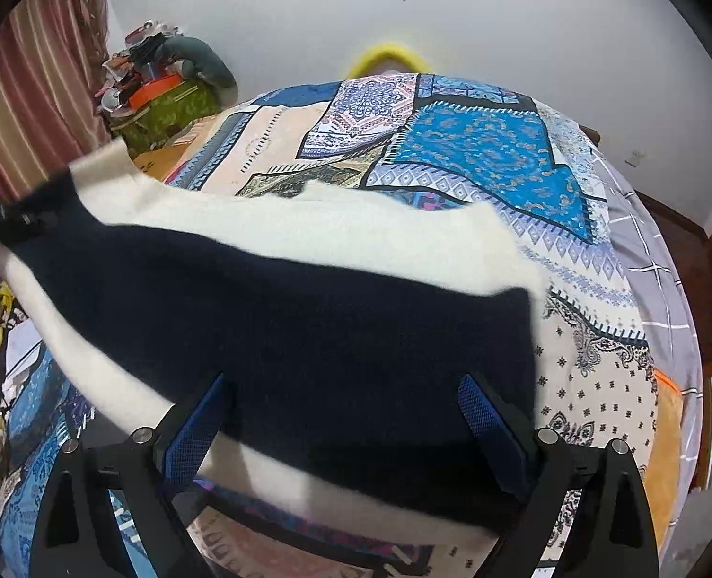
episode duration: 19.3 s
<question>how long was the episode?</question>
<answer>The episode lasted 19.3 s.</answer>
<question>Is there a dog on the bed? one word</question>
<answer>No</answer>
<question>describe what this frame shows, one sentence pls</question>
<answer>A gripper's two black fingers with blue pads are in front of a fuzzy cream and navy striped cloth item held over a bed with a patchwork-print cover.</answer>
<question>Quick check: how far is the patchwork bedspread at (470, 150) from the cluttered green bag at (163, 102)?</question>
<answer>145.9 cm</answer>
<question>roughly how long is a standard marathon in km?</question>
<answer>A standard marathon is about 42.2 km long.</answer>
